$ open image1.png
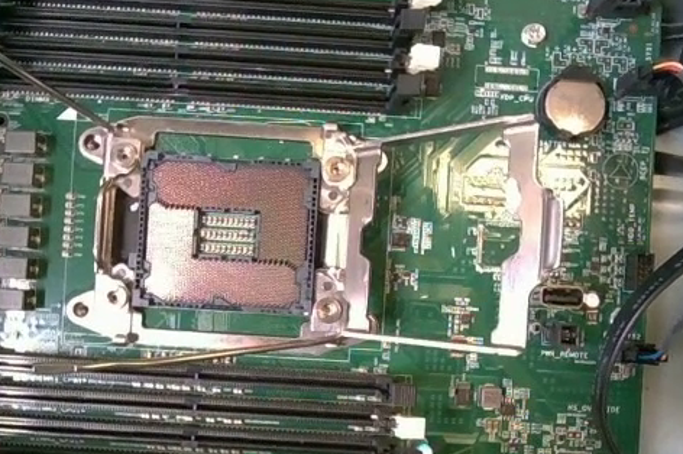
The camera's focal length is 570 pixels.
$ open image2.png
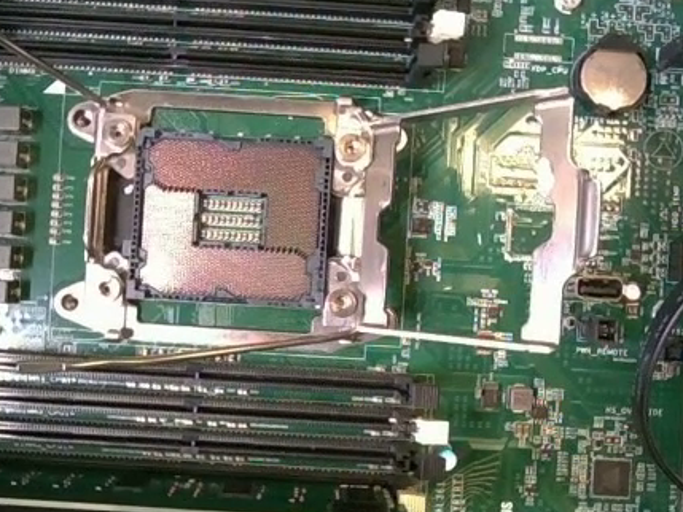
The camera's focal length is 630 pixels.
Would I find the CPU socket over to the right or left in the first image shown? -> left
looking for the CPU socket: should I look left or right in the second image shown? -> left
